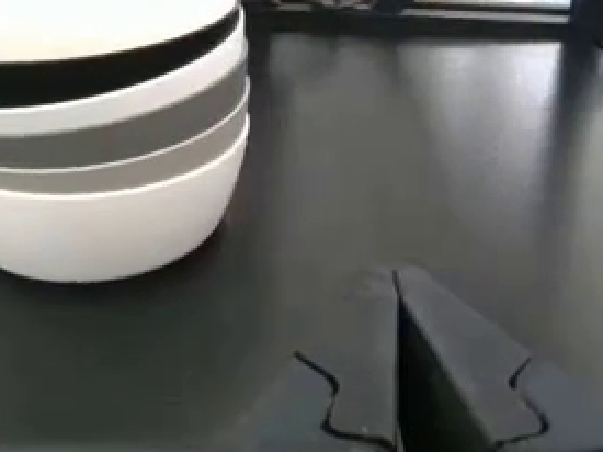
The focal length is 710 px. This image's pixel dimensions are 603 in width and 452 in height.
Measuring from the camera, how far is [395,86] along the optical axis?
582 millimetres

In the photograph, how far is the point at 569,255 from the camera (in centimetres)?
39.2

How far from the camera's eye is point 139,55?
278mm

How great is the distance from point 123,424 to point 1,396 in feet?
0.169

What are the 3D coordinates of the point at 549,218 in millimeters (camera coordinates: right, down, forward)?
(150, -5, 424)

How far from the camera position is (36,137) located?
281mm

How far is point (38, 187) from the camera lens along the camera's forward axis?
0.296 metres

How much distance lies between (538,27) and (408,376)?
0.723 meters

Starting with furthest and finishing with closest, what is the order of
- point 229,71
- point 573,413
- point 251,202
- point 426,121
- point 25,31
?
1. point 426,121
2. point 251,202
3. point 229,71
4. point 25,31
5. point 573,413

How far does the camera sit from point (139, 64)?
280 millimetres

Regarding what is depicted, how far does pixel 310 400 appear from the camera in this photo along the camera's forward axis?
0.066m

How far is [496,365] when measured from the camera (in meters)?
0.072

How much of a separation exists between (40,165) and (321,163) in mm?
210

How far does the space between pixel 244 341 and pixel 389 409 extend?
0.259m

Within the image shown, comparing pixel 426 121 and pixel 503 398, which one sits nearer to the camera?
pixel 503 398

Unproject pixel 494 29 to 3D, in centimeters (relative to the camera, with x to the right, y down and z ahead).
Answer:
(20.3, -20.7, 72.8)

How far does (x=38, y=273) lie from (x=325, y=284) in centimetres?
13.6

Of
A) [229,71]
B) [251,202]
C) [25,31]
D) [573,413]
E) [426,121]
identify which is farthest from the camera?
[426,121]

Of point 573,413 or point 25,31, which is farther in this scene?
point 25,31

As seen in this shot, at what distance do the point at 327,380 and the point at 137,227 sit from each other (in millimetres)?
264

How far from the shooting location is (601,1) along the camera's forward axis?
0.715 metres

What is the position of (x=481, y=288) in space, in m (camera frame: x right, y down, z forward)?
(0.092, 0.031, 0.362)

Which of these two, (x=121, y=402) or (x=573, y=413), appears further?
(x=121, y=402)
